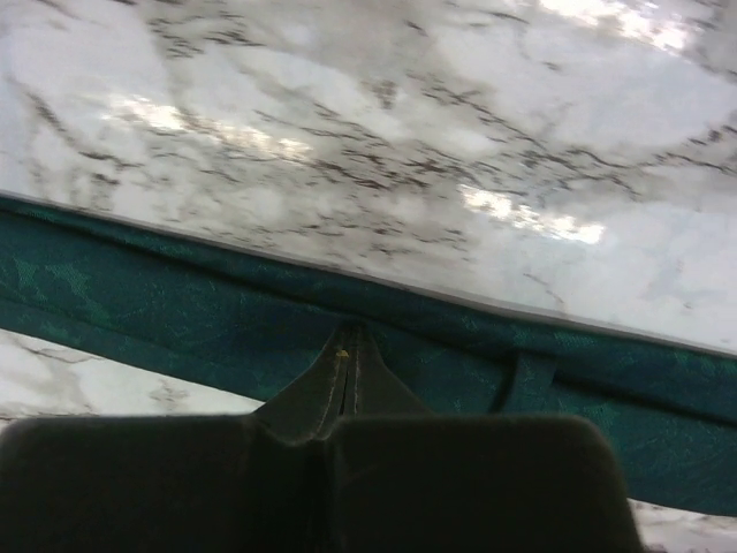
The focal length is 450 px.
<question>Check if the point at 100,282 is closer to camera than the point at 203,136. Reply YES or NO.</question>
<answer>NO</answer>
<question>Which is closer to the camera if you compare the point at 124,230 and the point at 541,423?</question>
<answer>the point at 541,423</answer>
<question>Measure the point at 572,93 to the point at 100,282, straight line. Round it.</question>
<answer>approx. 15 centimetres</answer>
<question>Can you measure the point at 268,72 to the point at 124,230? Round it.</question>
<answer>approx. 7 centimetres</answer>
